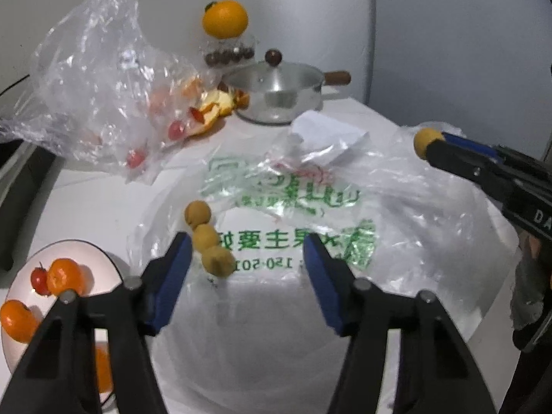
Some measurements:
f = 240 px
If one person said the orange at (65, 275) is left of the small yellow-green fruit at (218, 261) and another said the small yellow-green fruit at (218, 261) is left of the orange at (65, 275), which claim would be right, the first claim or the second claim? the first claim
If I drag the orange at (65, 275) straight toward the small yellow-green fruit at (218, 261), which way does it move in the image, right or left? right
